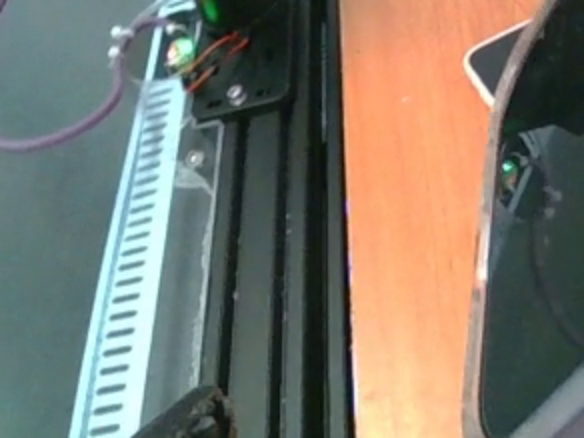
The point at (x=107, y=193): less than 50 in from camera? (Y/N)
Answer:
Y
The point at (x=441, y=341) closer than the point at (x=267, y=15)? (Y/N)
Answer:
Y
Distance of the point at (x=11, y=219) from the lens? Report lengths in inches. No need to be exact. Use a full sentence.
Answer:
In camera coordinates, the point at (x=11, y=219) has a depth of 22 in.
Could you estimate how far the point at (x=385, y=349) is from the camera? Report lengths in inches. No need to be exact. Use a full sentence.
Answer:
The point at (x=385, y=349) has a depth from the camera of 16 in.
The point at (x=299, y=341) vs the point at (x=227, y=73), which is nearer the lens? Use a full sentence.
Answer:
Out of the point at (x=299, y=341) and the point at (x=227, y=73), closest to the camera is the point at (x=299, y=341).
Give an estimate of the distance between the point at (x=441, y=341) and the point at (x=11, y=219). Report lengths in inches. No need to be exact. Use a full sentence.
Answer:
The vector from the point at (x=441, y=341) to the point at (x=11, y=219) has a length of 12 in.
In the actual world, the point at (x=385, y=349) is how far from the point at (x=107, y=193)? Report lengths in inches. No need to be exact. Use a full sentence.
Answer:
The direct distance between the point at (x=385, y=349) and the point at (x=107, y=193) works out to 9 in.
